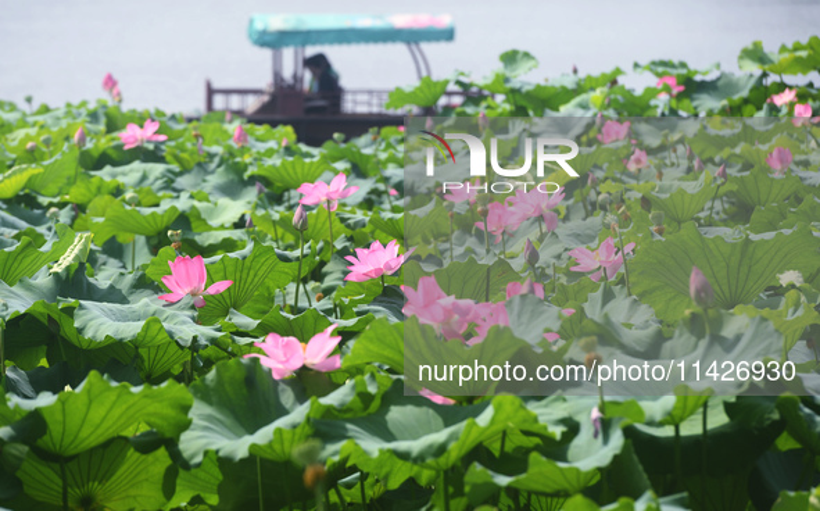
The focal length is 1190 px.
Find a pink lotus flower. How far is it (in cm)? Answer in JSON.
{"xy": [299, 353], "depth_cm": 278.9}
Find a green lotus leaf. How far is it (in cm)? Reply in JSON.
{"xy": [106, 413], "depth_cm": 268.8}
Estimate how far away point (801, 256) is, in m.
3.21
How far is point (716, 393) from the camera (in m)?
2.61
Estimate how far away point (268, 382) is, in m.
2.85
